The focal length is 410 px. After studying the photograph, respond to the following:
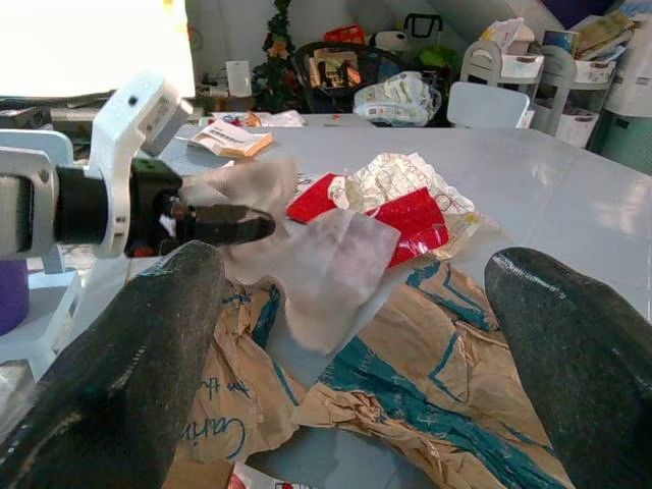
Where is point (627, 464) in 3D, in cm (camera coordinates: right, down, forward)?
(4.4, 3.3, 6.0)

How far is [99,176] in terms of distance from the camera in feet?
0.782

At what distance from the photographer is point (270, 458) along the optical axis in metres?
0.191

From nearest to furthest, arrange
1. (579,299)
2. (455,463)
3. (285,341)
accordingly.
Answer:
(579,299), (455,463), (285,341)

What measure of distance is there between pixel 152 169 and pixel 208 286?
193mm

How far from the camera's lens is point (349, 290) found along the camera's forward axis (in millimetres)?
309

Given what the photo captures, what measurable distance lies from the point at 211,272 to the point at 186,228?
17.6 cm

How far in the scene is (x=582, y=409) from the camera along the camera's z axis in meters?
0.067

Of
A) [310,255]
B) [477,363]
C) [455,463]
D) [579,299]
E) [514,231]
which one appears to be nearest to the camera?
[579,299]

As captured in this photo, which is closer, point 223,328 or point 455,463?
point 455,463

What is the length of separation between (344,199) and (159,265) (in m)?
0.357

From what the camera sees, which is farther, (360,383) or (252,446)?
(360,383)

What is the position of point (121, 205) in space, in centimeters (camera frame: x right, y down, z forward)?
(-11.6, -1.9, 23.8)

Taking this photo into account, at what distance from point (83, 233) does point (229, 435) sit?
0.143 m

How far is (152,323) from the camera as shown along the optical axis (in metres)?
0.065

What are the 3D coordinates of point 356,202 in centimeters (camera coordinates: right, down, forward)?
(3.1, -3.6, 42.3)

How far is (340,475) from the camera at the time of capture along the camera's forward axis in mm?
186

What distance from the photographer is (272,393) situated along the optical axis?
0.207 meters

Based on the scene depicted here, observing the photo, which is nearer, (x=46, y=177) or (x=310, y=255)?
(x=46, y=177)

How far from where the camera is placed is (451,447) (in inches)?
7.26

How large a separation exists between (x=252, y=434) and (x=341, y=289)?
0.142 m

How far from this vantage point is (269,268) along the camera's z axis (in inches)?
12.36

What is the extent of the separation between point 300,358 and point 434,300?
10.1 cm
